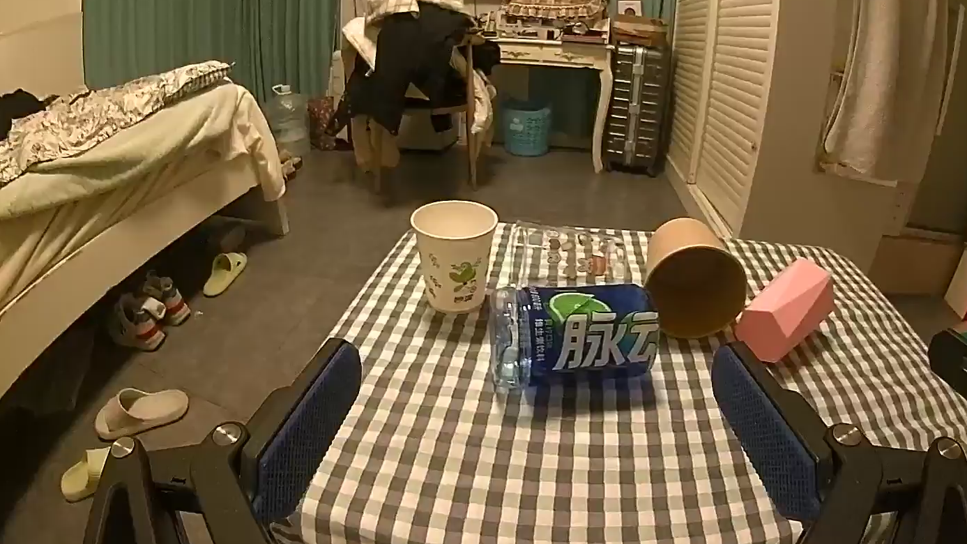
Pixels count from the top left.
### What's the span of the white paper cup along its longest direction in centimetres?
9.8

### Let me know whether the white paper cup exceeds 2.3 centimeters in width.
Yes.

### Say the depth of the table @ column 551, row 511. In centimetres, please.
19.4

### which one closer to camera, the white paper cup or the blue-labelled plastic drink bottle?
blue-labelled plastic drink bottle

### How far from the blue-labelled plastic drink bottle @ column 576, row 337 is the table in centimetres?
10.8

